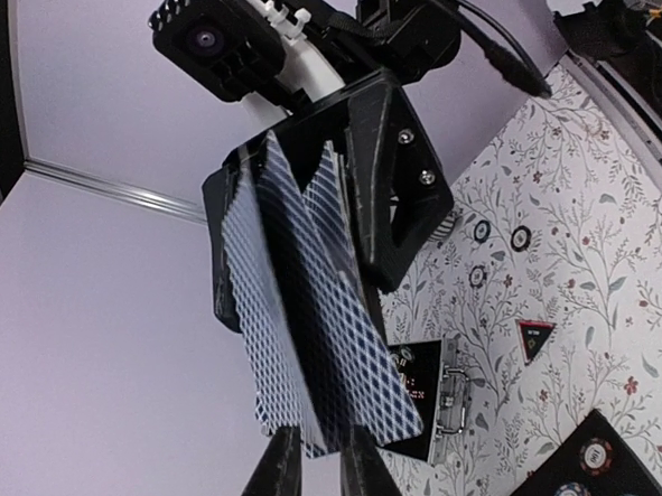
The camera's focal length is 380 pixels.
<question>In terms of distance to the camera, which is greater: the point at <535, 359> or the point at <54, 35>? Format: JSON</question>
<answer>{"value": "point at <54, 35>"}</answer>
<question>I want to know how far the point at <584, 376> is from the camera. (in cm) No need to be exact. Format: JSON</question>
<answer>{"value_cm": 36}</answer>
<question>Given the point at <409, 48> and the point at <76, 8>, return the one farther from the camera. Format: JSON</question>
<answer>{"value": "point at <76, 8>"}</answer>
